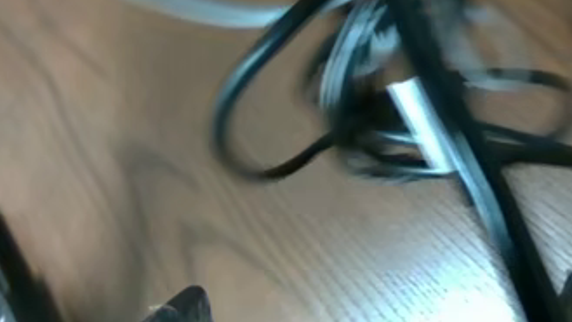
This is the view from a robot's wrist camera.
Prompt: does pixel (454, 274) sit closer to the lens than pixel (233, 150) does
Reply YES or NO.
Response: YES

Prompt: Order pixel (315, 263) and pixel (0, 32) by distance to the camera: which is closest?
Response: Pixel (315, 263)

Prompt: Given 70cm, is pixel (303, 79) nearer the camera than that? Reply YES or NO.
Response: YES

